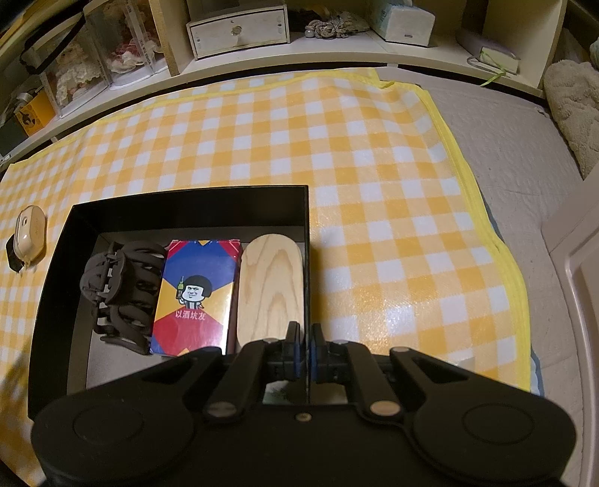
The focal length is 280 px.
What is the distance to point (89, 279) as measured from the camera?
0.530 ft

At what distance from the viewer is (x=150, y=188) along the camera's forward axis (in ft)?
0.83

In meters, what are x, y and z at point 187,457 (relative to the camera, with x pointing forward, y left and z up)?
(0.039, 0.022, -0.037)

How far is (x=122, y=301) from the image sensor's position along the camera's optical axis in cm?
16.5

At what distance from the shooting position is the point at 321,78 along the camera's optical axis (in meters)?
0.29

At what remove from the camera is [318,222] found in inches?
9.03

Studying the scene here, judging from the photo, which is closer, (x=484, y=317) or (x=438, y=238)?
(x=484, y=317)

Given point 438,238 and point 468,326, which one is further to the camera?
point 438,238

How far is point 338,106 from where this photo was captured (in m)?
0.27

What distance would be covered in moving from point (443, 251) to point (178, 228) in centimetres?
21.3

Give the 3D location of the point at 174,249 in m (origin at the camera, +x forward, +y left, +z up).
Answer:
(0.203, 0.104, 0.009)

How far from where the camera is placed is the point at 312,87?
0.28 metres

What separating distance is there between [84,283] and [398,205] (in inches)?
10.34

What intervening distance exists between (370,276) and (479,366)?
0.349 ft

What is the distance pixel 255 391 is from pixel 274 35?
0.52 m

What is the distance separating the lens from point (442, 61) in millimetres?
350

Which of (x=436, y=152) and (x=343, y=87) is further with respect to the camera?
(x=343, y=87)

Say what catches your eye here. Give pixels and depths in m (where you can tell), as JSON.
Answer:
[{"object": "tissue box", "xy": [403, 18]}, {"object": "yellow checkered mat", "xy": [374, 168], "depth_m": 0.246}, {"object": "black box", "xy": [187, 198], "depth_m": 0.177}, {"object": "colourful card pack", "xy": [198, 295], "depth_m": 0.186}]
